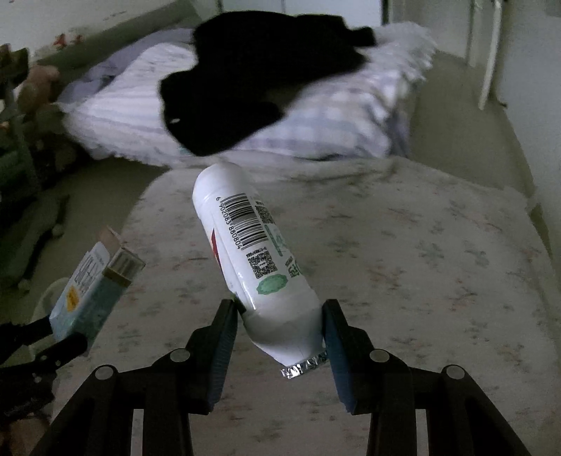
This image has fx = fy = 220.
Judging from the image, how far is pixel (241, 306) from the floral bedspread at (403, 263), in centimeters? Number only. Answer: 25.9
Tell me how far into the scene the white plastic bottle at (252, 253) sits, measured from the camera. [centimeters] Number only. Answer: 10.8
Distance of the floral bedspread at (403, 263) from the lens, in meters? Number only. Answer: 0.285
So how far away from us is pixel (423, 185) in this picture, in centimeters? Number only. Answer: 36.4
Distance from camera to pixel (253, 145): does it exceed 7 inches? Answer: Yes.
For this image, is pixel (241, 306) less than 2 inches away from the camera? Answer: No.
